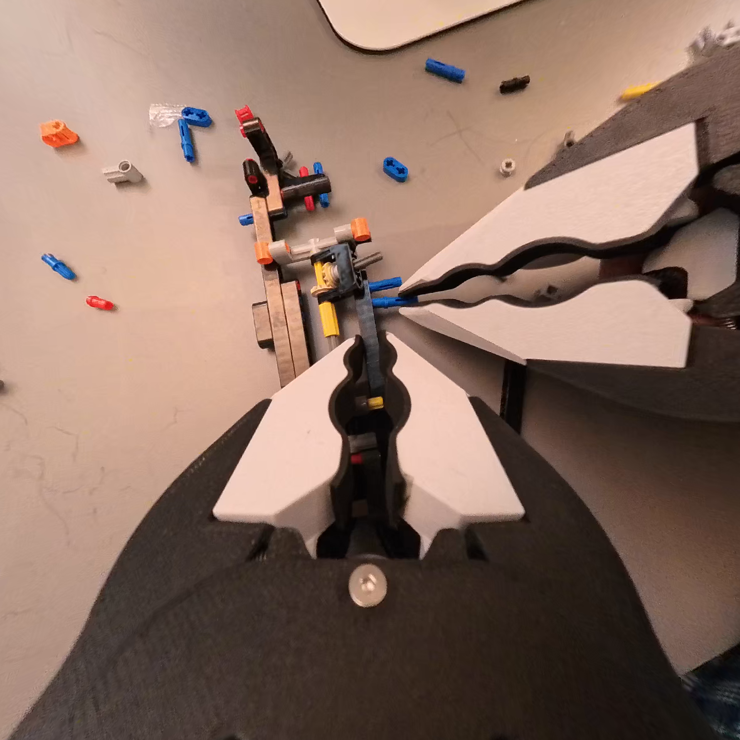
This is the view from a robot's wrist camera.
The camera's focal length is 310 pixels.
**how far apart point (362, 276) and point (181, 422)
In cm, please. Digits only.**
11.5

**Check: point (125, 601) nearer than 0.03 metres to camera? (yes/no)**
No.

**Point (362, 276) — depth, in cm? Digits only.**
15.1

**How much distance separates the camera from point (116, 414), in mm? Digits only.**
154

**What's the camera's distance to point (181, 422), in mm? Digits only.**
154

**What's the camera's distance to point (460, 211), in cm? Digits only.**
17.2

